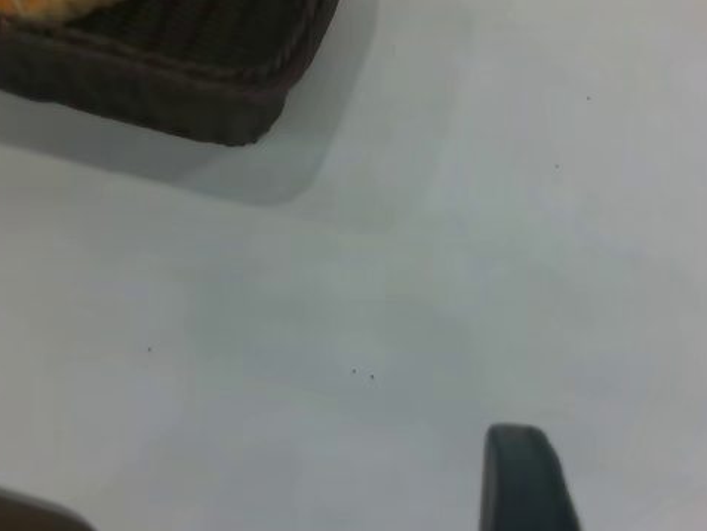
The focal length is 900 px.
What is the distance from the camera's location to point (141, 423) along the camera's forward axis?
1.474 feet

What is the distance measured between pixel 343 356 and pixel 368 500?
76mm

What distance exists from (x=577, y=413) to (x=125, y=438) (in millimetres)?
227

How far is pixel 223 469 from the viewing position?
439 millimetres

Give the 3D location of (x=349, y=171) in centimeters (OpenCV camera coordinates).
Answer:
(-0.3, -5.6, 53.2)

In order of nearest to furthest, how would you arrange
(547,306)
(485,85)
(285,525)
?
(285,525) < (547,306) < (485,85)

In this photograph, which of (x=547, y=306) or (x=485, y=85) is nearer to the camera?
(x=547, y=306)

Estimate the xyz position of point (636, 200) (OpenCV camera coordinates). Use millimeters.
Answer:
(163, -37, 528)

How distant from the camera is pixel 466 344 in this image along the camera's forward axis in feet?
1.567

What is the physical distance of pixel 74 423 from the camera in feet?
1.469

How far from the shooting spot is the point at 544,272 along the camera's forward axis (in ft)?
1.646

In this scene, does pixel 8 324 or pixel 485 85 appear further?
pixel 485 85

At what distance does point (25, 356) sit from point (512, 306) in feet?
0.845

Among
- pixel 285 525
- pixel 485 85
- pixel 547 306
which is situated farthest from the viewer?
pixel 485 85

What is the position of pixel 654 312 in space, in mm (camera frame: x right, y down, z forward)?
(161, 25, 491)

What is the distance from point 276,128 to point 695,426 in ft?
0.938

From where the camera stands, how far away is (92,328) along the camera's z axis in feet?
1.557

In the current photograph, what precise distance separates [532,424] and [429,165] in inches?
6.59

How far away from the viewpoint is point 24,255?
0.495 meters

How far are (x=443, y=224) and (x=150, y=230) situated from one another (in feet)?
0.546

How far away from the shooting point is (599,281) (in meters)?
0.500

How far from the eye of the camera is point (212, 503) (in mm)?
430

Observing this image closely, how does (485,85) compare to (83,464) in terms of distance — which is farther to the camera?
(485,85)
